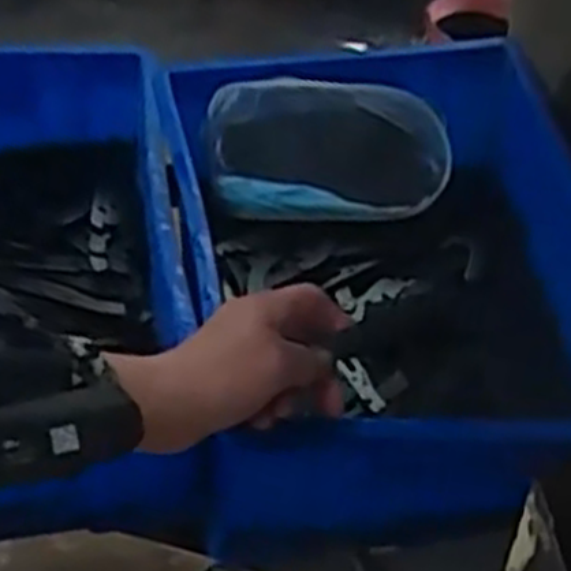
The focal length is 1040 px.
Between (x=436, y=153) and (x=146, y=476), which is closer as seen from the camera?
(x=146, y=476)

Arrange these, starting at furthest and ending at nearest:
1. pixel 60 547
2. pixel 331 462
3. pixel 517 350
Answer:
pixel 60 547 > pixel 517 350 > pixel 331 462

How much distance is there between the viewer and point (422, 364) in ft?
2.578

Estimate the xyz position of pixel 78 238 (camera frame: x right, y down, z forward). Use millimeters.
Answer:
(-163, -36, 833)

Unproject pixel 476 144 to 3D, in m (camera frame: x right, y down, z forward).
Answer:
(0.157, -0.115, 0.864)

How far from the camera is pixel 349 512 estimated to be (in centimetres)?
62.9

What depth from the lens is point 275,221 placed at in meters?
0.844

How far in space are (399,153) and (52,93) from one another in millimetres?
288

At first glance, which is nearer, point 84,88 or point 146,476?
point 146,476

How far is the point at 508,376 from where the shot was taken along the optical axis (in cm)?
75.1

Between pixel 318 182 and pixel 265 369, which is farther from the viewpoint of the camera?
pixel 318 182

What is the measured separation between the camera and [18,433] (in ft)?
1.388

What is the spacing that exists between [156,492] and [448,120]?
404 millimetres

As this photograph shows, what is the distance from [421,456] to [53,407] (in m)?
0.246

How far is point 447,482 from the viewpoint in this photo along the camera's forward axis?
0.601m

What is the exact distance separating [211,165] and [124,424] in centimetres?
43.9

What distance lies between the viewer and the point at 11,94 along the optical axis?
87.9 centimetres

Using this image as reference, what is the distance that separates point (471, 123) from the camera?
857 mm

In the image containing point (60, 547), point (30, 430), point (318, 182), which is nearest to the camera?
point (30, 430)

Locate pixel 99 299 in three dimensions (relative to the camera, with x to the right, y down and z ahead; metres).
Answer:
(-0.142, 0.011, 0.800)

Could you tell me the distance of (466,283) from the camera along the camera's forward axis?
80.9cm

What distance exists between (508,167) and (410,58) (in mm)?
118

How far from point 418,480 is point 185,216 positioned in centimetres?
23.9
